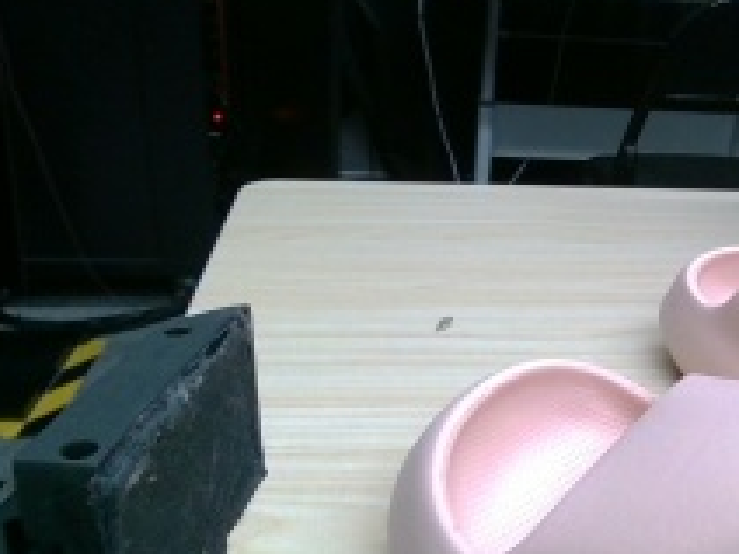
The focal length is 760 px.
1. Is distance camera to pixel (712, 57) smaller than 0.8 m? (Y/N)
N.
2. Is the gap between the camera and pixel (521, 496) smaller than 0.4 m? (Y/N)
Y.
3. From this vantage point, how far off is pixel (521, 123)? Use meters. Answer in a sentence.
The distance between the lens and pixel (521, 123) is 2.052 m.
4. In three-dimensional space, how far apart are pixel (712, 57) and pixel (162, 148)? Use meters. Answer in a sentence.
The real-world distance between pixel (712, 57) and pixel (162, 148) is approximately 1.077 m.
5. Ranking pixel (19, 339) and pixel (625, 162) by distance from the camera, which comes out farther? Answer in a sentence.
Of pixel (19, 339) and pixel (625, 162), the camera is farther from pixel (19, 339).
